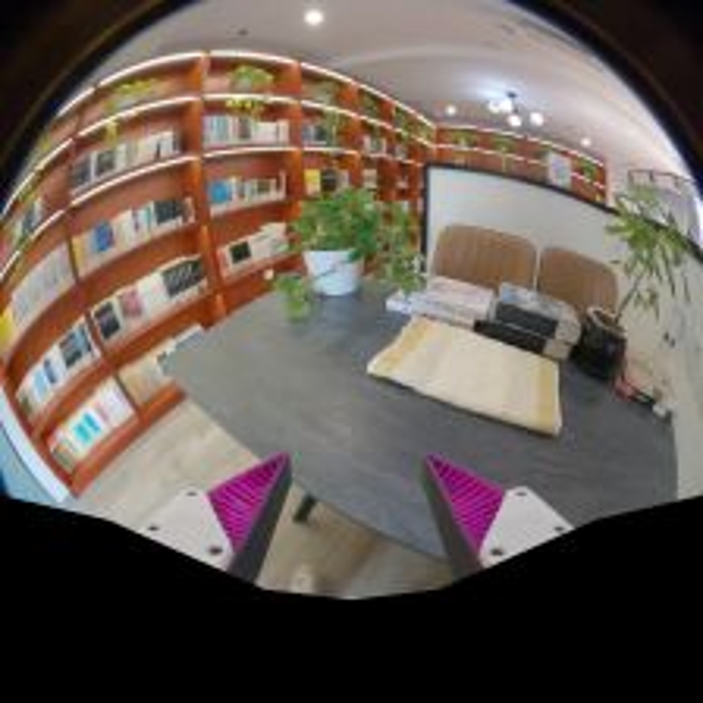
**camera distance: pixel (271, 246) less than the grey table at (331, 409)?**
No.

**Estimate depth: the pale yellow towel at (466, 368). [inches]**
That's 17.3 inches.

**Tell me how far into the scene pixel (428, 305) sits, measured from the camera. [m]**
Its depth is about 0.597 metres.

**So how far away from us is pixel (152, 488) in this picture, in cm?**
Approximately 94.8 centimetres.

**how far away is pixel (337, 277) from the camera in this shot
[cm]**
69.6 centimetres from the camera.

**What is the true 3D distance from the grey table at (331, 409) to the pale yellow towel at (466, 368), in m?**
approx 0.235 metres

